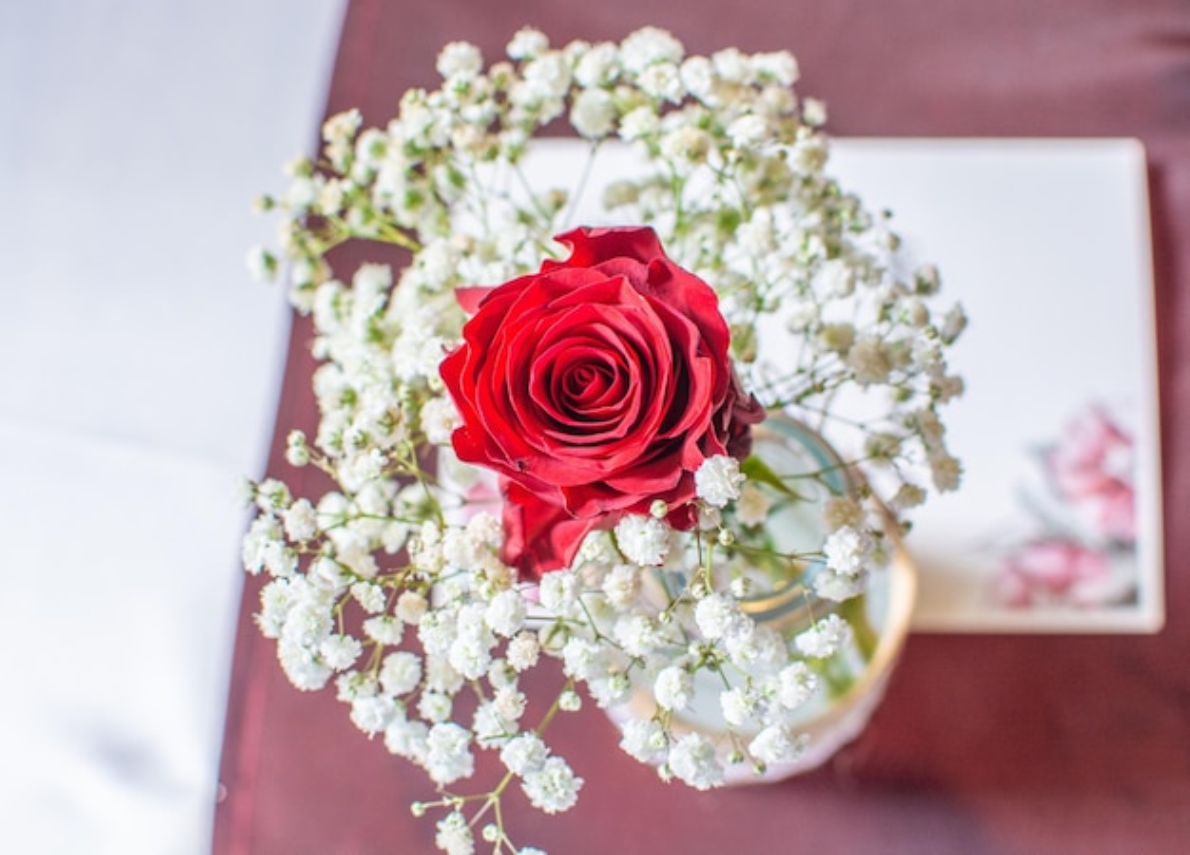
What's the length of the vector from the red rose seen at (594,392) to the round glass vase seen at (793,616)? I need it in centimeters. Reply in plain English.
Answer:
Somewhere around 10.5 cm.
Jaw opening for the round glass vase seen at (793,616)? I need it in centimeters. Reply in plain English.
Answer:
Maybe 8.9 cm.
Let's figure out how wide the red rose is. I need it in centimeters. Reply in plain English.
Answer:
Roughly 6.3 cm.
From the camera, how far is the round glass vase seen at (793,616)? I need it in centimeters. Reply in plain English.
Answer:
It's about 46.6 cm away.
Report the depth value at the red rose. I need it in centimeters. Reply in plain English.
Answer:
It's roughly 39.0 cm from the lens.
